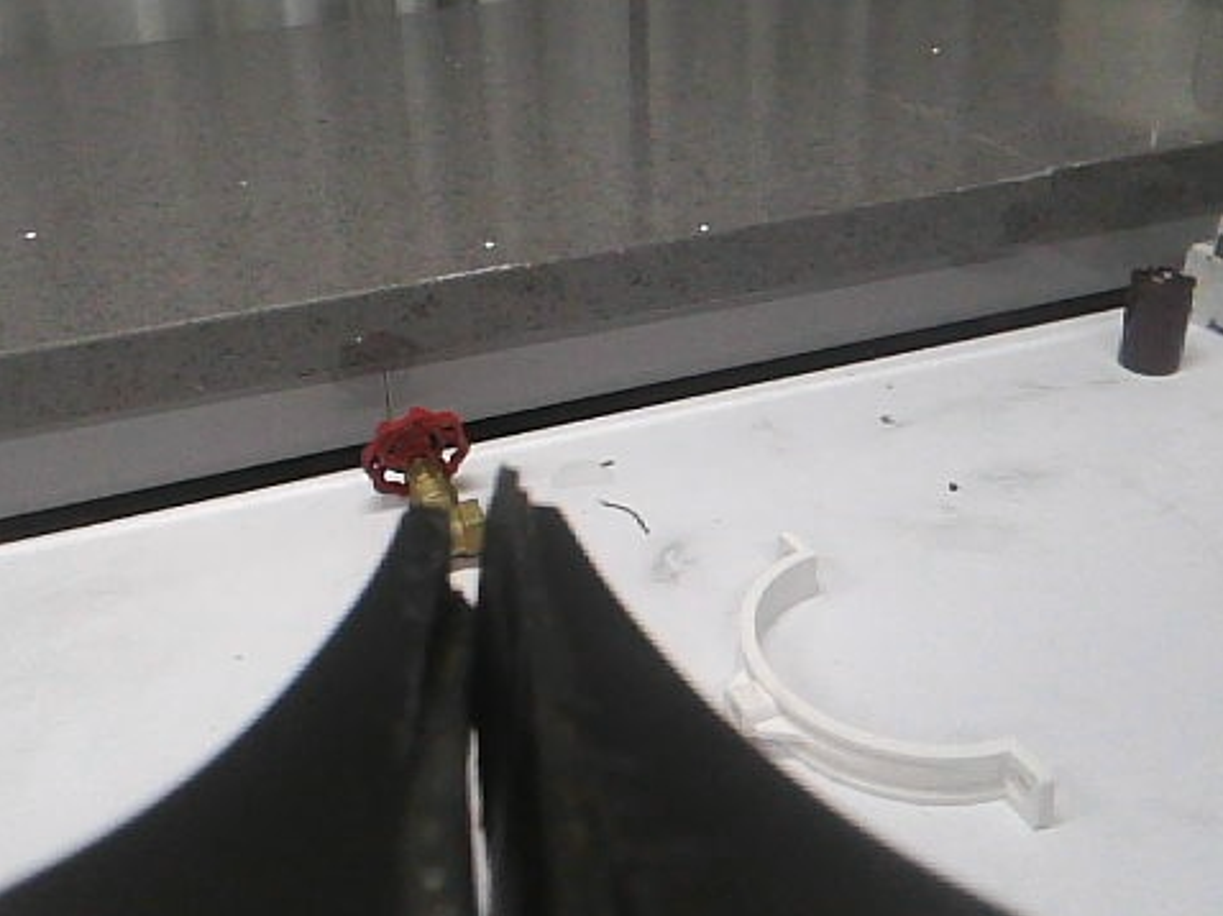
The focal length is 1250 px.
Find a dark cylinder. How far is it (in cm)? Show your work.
Pixel: (1160, 290)
Edge pixels: (1145, 371), (1165, 266)
Size in pixels = sqrt((1165 - 1145)^2 + (371 - 266)^2) = 107 px
Physical size: about 5.7 cm
Distance = focal length * physical size / size in pixels = 1250 * 5.7 / 107 = 66.6 cm
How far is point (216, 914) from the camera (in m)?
0.060
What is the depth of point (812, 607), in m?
0.514
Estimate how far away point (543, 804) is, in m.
0.078
